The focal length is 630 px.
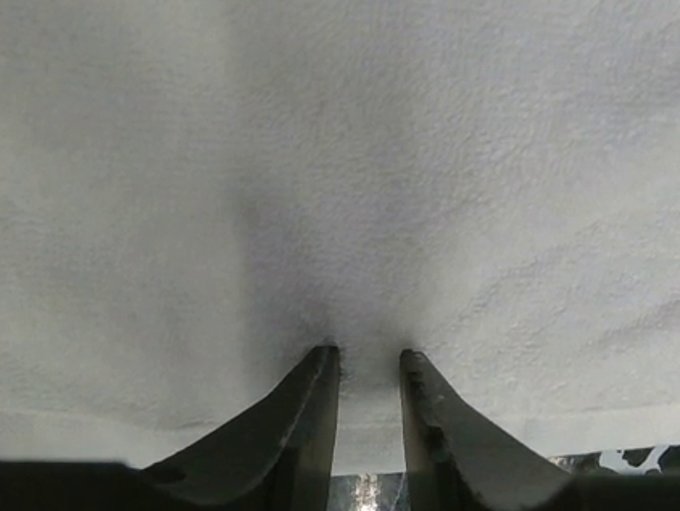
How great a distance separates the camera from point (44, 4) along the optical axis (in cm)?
11.6

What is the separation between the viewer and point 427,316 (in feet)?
0.483

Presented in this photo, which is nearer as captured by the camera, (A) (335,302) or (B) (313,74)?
(B) (313,74)

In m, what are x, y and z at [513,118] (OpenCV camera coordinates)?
(0.036, -0.028, 0.128)

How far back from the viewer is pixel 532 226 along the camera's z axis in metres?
0.139

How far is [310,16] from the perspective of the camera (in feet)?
0.393

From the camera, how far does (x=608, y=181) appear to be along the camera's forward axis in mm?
135

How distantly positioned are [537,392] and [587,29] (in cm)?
8.9

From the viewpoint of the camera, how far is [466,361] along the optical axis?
0.153 metres

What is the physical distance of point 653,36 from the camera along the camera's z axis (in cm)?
12.2

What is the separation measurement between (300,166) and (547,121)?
0.052 m

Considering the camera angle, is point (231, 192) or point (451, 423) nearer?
point (451, 423)

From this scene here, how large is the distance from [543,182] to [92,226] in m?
0.095

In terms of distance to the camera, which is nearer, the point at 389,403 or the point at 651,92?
the point at 651,92

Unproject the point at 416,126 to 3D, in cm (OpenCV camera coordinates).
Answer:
(1.6, -2.6, 12.8)

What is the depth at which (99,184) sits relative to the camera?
5.10 inches

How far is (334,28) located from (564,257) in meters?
0.072

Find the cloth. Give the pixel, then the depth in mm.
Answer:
(371, 121), 128 mm
